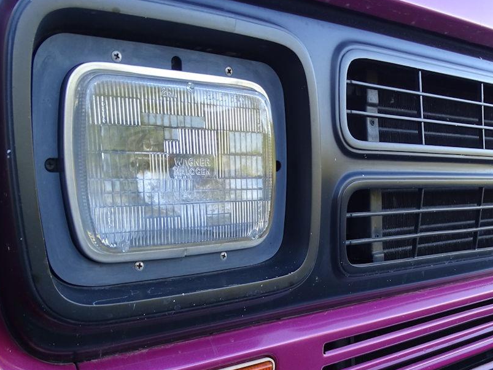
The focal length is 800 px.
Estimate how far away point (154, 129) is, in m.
0.629
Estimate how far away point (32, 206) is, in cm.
57.4
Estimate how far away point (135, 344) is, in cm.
64.8
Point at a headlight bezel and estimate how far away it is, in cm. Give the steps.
Pixel: (58, 184)
Edge pixels: (46, 40), (223, 283)
Span in the image = √((223 − 46)² + (283 − 40)²) = 301 px
Actual span ≈ 23.2 cm
Distance from the camera = focal length × actual span ÷ span in the image = 800 × 23.2 ÷ 301 = 61.7 cm
